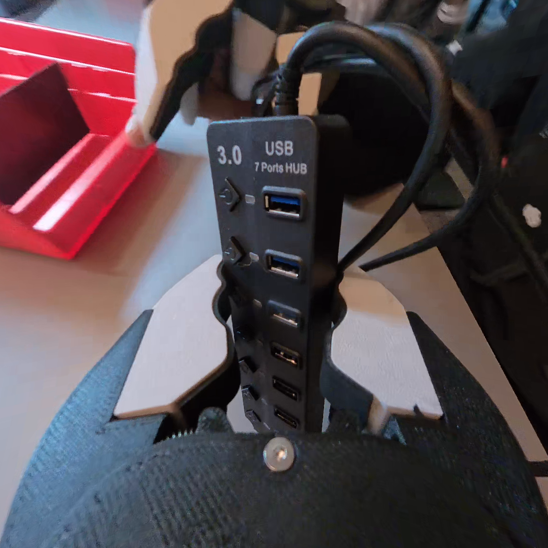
<question>Which sits in front relative to the camera, the black hoodie seen at <539, 203> or the point at <136, 40>? Reply in plain English.</question>
<answer>Pretty sure it's the black hoodie seen at <539, 203>.</answer>
<question>How far is the red bin seen at <56, 136> from where the picture was taken? Reply in plain English.</question>
<answer>It's about 304 mm away.</answer>
<question>Determine whether the point at <185, 42> is positioned at a distance of less than 60 mm from the camera.</question>
<answer>No.</answer>
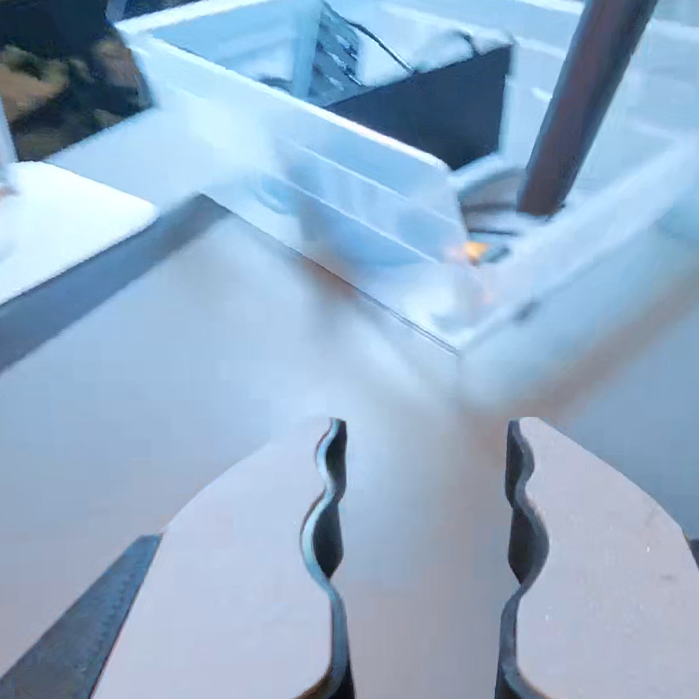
<question>Which sits in front relative to the camera, the table seen at <84, 490> or the point at <603, 77>? Reply in plain English.</question>
<answer>Pretty sure it's the point at <603, 77>.</answer>
<question>How far is the white bin seen at <352, 197> from where the picture was taken? Reply in plain English.</question>
<answer>It's about 340 mm away.</answer>
<question>Determine whether the black divider seen at <433, 107> is positioned at a distance of less than 200 mm from the camera.</question>
<answer>No.</answer>
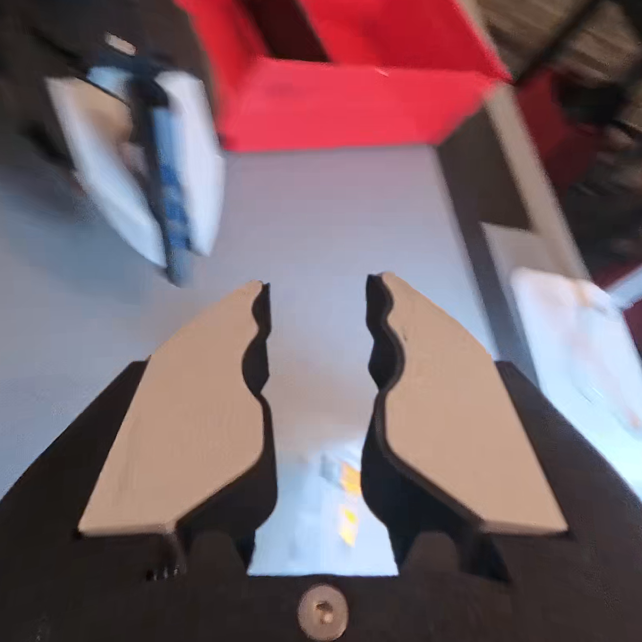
<question>Which sits in front relative to the camera, the hub seen at <175, 211> or the red bin seen at <337, 34>? Reply in plain English.</question>
<answer>Pretty sure it's the hub.</answer>
<question>How far is the point at <522, 250> from where the picture was taken? Reply in plain English.</question>
<answer>It's about 500 mm away.</answer>
<question>Determine whether the white plastic bag seen at <586, 365> is positioned at a distance of less than 720 mm from the camera.</question>
<answer>Yes.</answer>
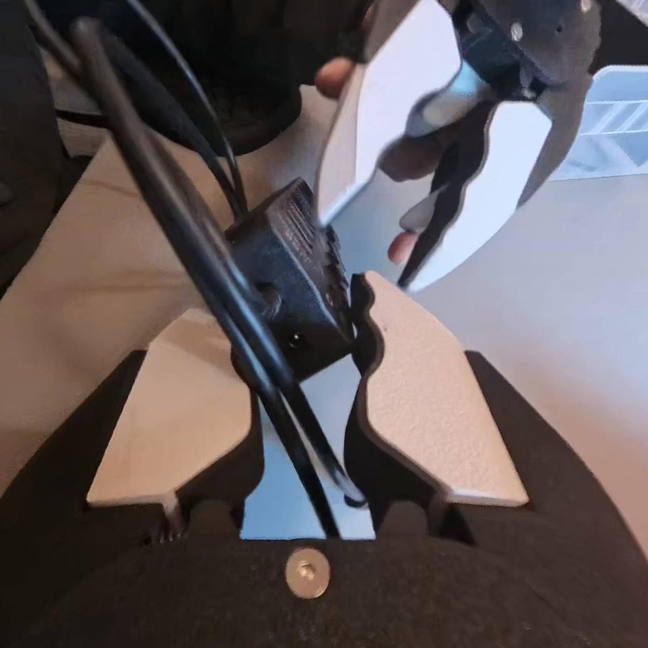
<question>Which sits in front relative to the camera, the point at <27, 488> or the point at <424, 62>? Reply in plain English.</question>
<answer>Pretty sure it's the point at <27, 488>.</answer>
<question>How far is the point at <371, 114> from where the picture was taken? Reply in plain English.</question>
<answer>It's about 127 mm away.</answer>
<question>Determine whether the point at <540, 30> is positioned at a distance of less than 400 mm from the camera.</question>
<answer>Yes.</answer>
